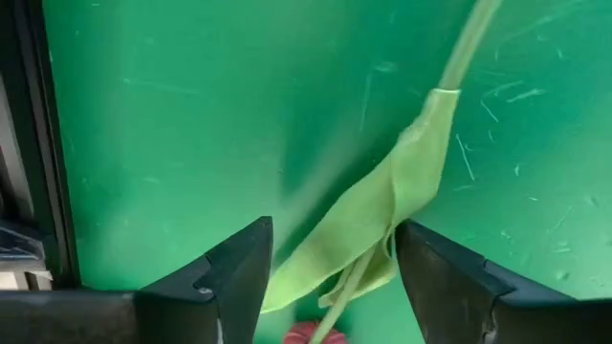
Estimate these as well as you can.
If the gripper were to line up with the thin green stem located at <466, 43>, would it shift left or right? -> right
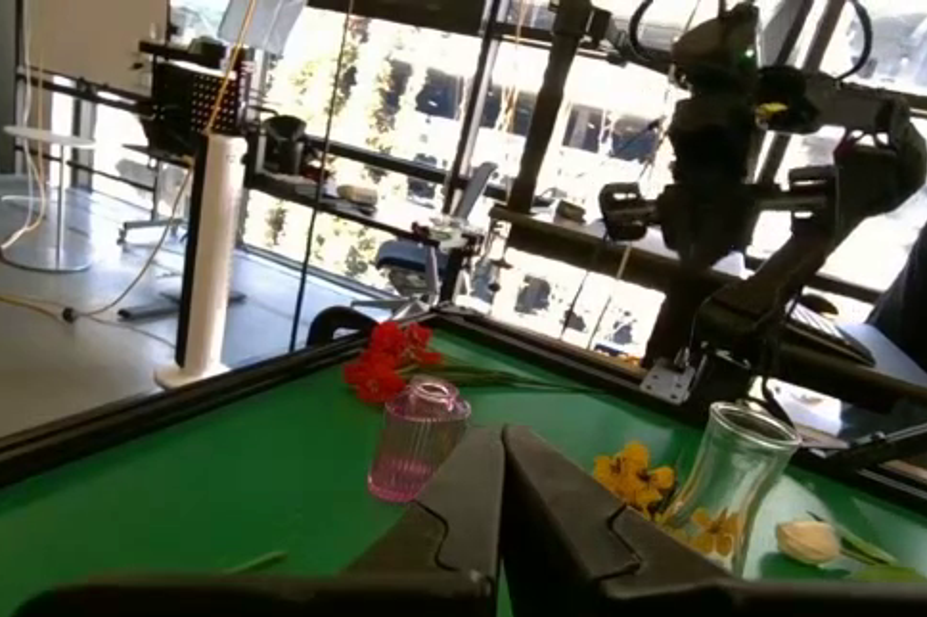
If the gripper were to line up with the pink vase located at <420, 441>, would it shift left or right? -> left
